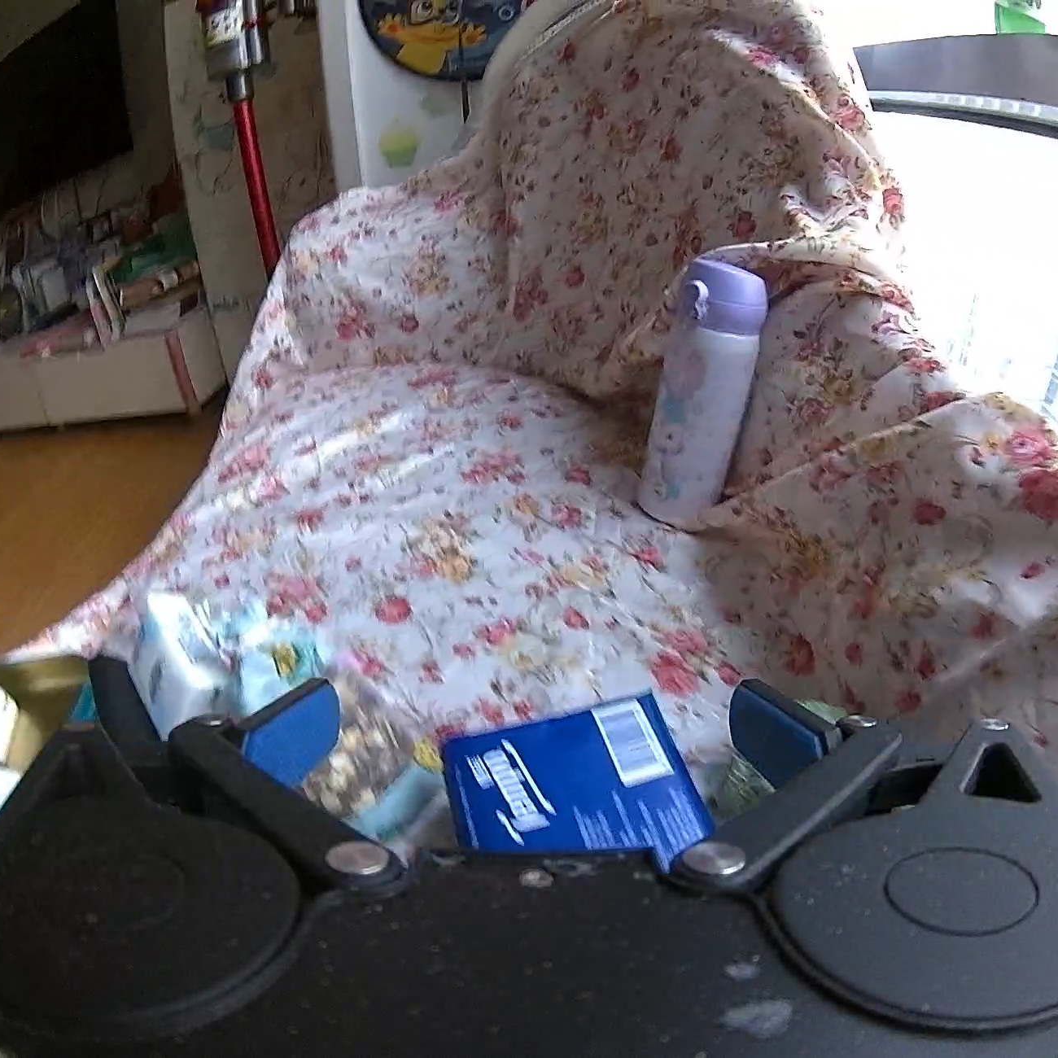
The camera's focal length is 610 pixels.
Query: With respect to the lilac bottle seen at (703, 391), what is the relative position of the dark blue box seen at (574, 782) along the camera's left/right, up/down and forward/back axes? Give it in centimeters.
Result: 9.7 centimetres to the left / 19.5 centimetres down / 16.7 centimetres back
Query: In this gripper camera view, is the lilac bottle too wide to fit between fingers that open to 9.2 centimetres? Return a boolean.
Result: false
